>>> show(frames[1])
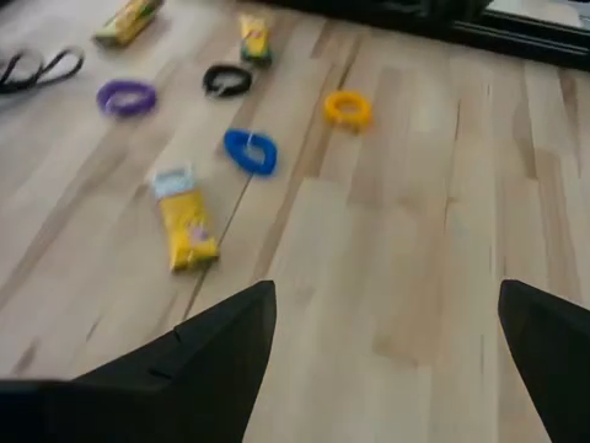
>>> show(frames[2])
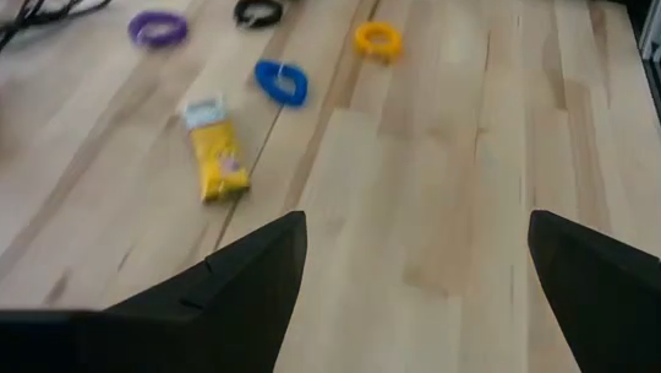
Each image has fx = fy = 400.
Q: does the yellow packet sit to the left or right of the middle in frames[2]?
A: left
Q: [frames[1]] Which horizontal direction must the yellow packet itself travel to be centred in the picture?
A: right
